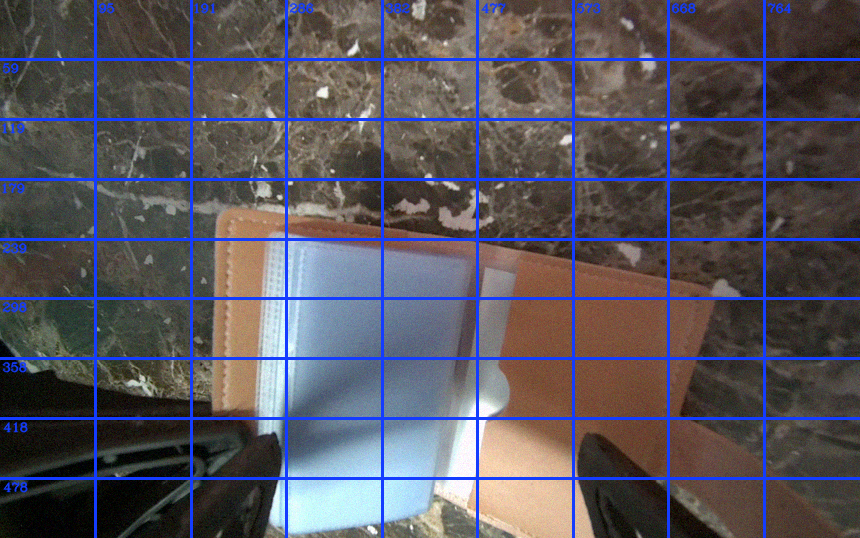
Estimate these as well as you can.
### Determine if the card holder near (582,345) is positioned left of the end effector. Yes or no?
No.

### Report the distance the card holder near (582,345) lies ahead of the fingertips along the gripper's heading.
0.8 inches.

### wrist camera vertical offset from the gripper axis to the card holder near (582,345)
0.9 inches up.

